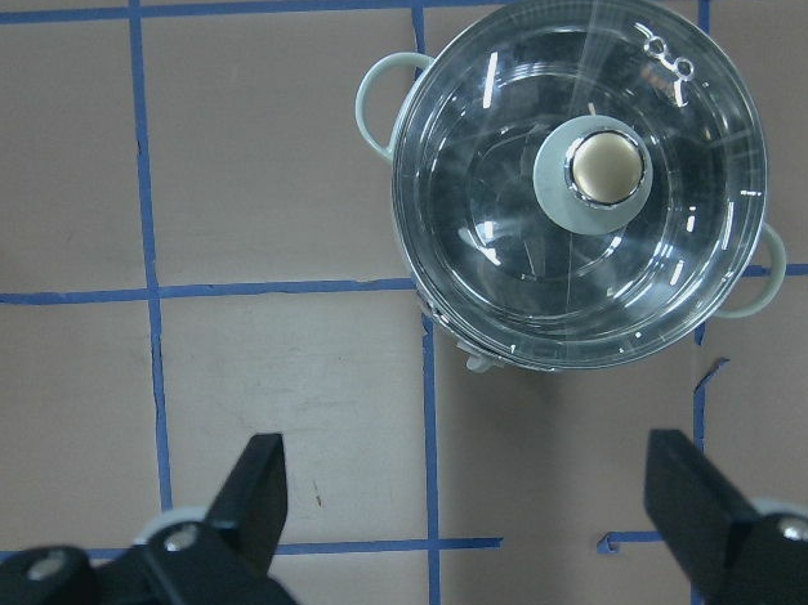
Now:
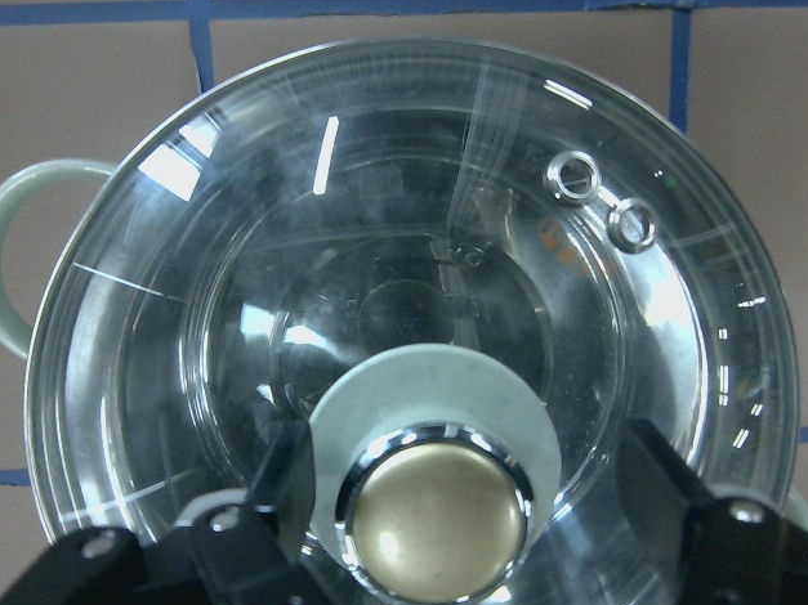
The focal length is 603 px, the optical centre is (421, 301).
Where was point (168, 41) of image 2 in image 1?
[398, 19]
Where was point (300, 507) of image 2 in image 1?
on the gripper
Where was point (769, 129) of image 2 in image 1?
[760, 70]
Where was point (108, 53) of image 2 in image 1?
[363, 26]
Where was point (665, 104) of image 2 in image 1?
[695, 55]
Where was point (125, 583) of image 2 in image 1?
on the gripper
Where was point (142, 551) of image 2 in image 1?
on the gripper
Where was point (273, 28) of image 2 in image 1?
[460, 11]
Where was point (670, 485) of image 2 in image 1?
on the gripper
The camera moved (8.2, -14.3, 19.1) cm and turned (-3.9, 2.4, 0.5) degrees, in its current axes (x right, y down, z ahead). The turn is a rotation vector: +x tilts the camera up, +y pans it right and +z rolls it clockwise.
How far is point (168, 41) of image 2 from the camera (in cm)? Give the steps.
Match in image 1: (398, 19)
Lens distortion: small
With the camera's turn undone = (398, 19) rotated by (3.9, -2.4, -0.5) degrees = (369, -33)
Shift in x = 369 − 168 = 201 px
Pixels from centre = 369 − 421 = -52 px
Depth = (focal length × move right − pixels from centre × move ahead) / shift = (603 × 8.2 − (-52) × 19.1) / 201 = (4944.6 − (-993.2)) / 201 = 5937.8 / 201 = 29.5 cm
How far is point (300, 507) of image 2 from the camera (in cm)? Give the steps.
Match in image 1: it moves with the camera, so can't triangulate
Estimated depth ≈ 13.4 cm
